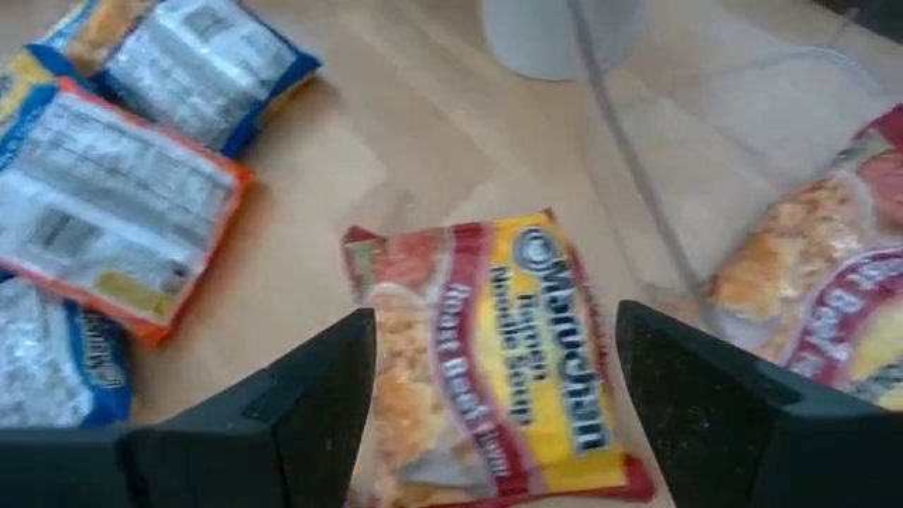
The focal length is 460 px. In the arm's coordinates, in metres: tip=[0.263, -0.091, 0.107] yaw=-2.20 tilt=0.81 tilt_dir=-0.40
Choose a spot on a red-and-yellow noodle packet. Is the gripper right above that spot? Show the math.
Red-and-yellow noodle packet: at (493, 352)
Spot straight below the gripper: (525, 384)
Error right in the picture ~ -0.012 m
Error up in the picture ~ 0.013 m
Picture right, in the arm's axes = (cos(yaw), sin(yaw)) = (cos(-2.20), sin(-2.20)) = (-0.589, -0.808)
Picture up, in the arm's axes = (-sin(yaw), cos(yaw)) = (0.808, -0.589)
Move = error right * picture right + error up * picture up = -0.012 * (-0.589, -0.808) + 0.013 * (0.808, -0.589) = (0.018, 0.002) m
Goal = tip + move = (0.263, -0.091) + (0.018, 0.002) = (0.281, -0.089) m
Distance to move = sqrt(0.018**2 + 0.002**2) = 0.018 m
Lined up (within 0.02 m)? 0.018 < 0.02, so yes
